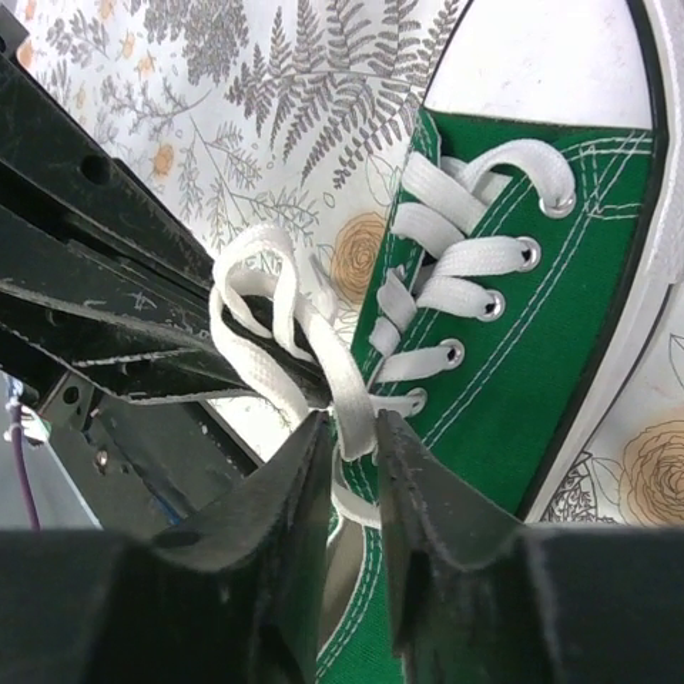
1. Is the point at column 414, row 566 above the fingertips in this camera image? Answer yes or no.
No.
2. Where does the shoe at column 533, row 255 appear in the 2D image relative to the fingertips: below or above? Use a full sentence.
The shoe at column 533, row 255 appears above the fingertips in the 2D image.
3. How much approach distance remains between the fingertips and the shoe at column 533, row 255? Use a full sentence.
Projected onto the approach axis, the distance from the fingertips to the shoe at column 533, row 255 comes to 0.05 metres.
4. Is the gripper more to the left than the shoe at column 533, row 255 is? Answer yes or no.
Yes
